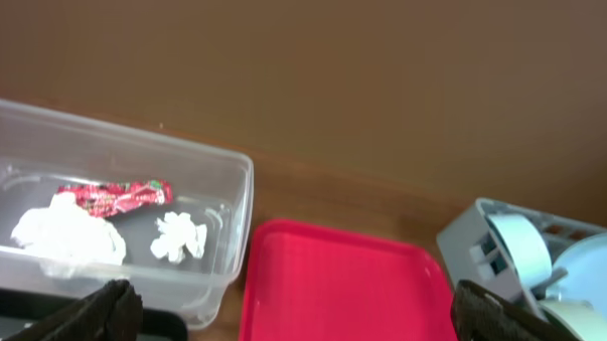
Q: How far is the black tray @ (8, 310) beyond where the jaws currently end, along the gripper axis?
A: 14.9 centimetres
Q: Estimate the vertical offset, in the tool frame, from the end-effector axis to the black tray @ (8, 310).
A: Down by 17.0 centimetres
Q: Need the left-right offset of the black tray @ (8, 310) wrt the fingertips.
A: Left by 27.1 centimetres
